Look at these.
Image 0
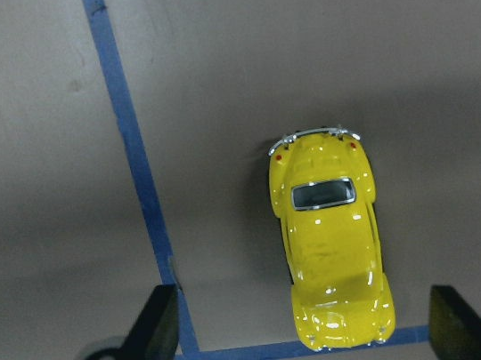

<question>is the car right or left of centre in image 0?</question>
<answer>right</answer>
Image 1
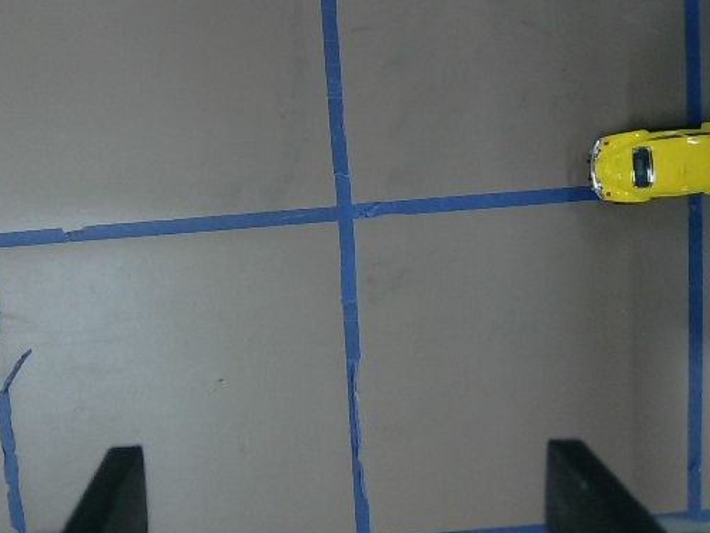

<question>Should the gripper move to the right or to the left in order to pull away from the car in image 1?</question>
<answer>left</answer>
